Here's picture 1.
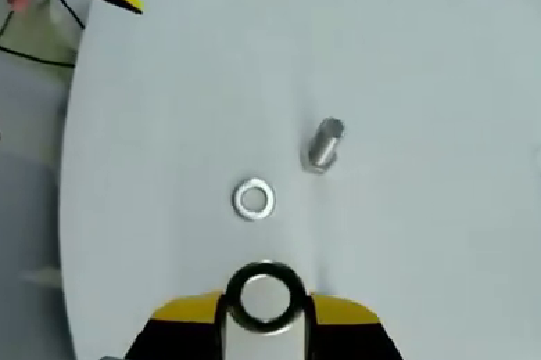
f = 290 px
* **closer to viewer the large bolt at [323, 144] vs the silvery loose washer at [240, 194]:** the large bolt
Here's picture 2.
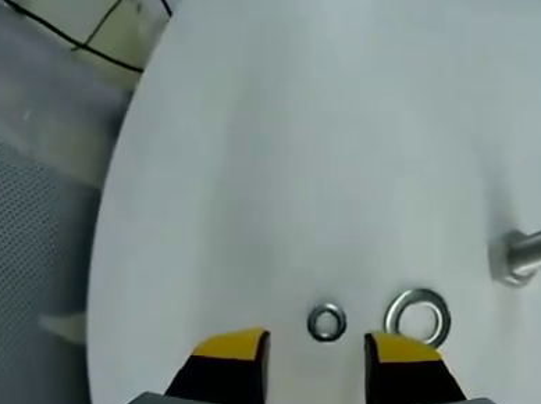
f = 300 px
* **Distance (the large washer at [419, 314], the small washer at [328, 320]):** 0.046 m
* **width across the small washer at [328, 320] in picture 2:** 0.020 m
